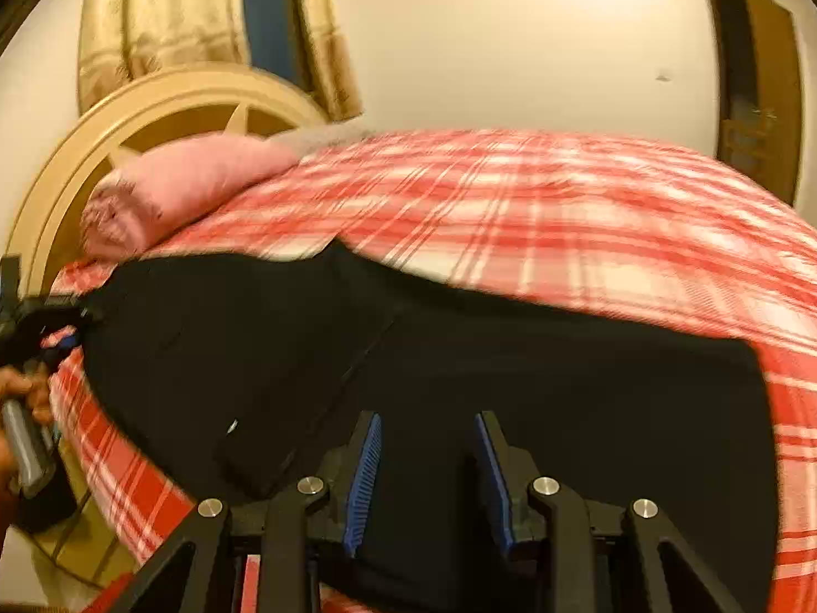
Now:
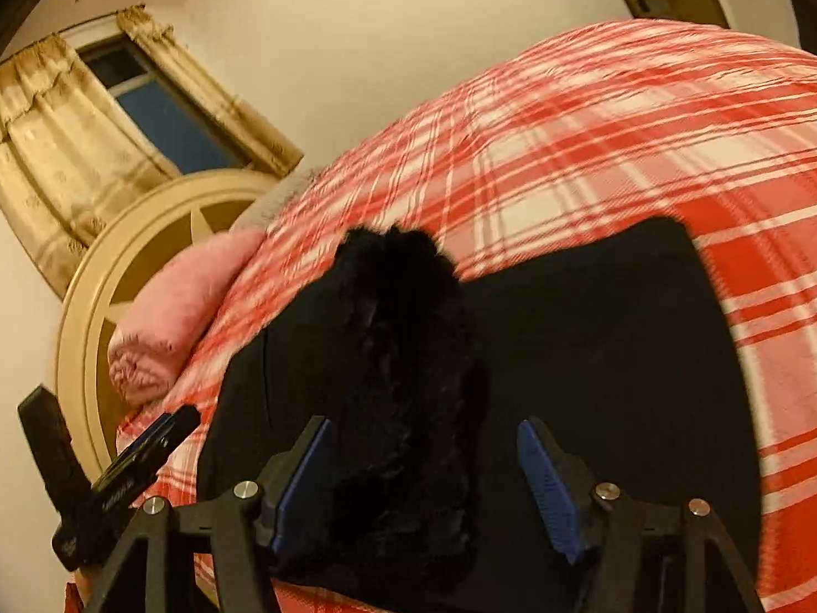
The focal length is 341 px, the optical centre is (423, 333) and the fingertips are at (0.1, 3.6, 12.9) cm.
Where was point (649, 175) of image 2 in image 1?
[727, 304]
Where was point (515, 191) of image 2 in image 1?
[609, 254]
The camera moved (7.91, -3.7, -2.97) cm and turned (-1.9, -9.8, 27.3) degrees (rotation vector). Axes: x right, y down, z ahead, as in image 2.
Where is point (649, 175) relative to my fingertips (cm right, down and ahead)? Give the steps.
In image 1: (727, 304)
Lens distortion: too large to triangulate
Estimated depth ≈ 17.9 cm
Right of the camera ≈ 15.6 cm
Down from the camera ≈ -10.9 cm
Offset = (right, down, depth) − fingertips = (15.6, -10.9, 17.9) − (0.1, 3.6, 12.9) = (15.5, -14.5, 5.0) cm
Between the fingers? no
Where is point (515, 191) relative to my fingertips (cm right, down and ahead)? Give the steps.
In image 1: (609, 254)
Lens distortion: too large to triangulate
Estimated depth ≈ 26.8 cm
Right of the camera ≈ 7.9 cm
Down from the camera ≈ -12.2 cm
Offset = (right, down, depth) − fingertips = (7.9, -12.2, 26.8) − (0.1, 3.6, 12.9) = (7.8, -15.8, 13.9) cm
Between the fingers? no
